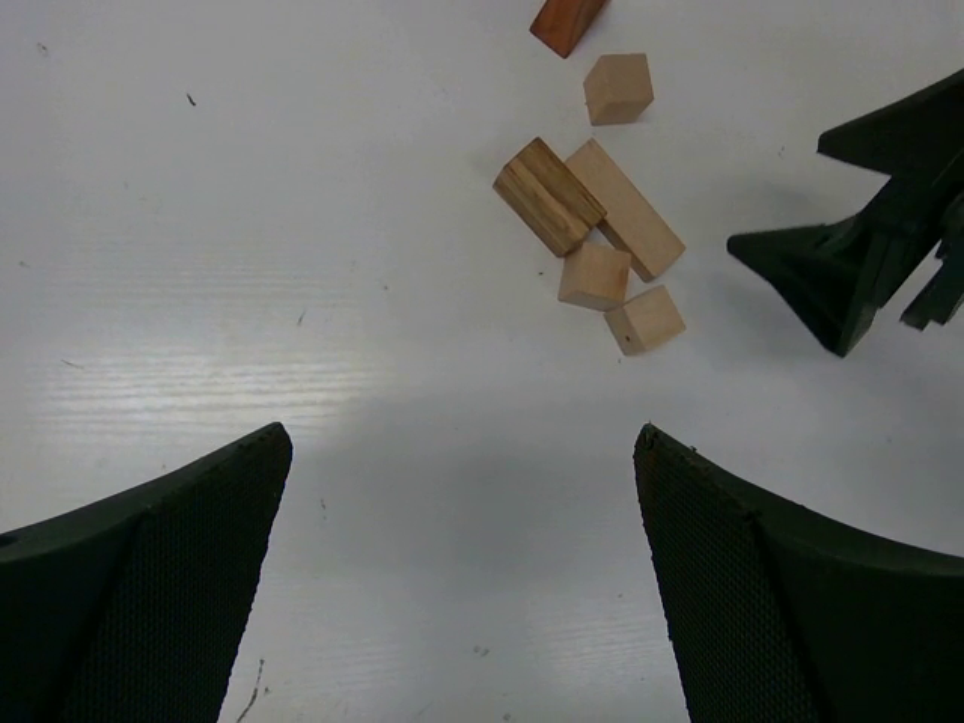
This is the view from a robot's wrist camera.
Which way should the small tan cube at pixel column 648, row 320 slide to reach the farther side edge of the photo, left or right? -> left
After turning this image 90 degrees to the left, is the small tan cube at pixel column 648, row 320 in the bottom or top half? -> top
